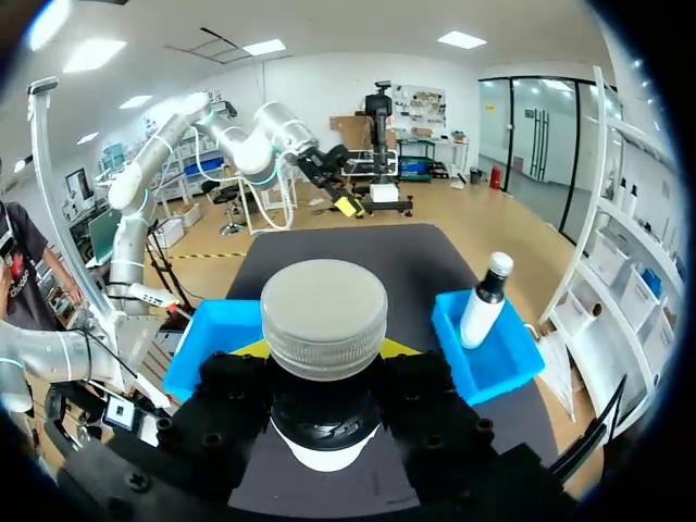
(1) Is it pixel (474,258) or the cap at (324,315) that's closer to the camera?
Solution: the cap at (324,315)
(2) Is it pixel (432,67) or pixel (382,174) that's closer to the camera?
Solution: pixel (382,174)
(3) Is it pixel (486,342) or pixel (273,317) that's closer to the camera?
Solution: pixel (273,317)
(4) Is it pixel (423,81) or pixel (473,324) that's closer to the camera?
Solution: pixel (473,324)
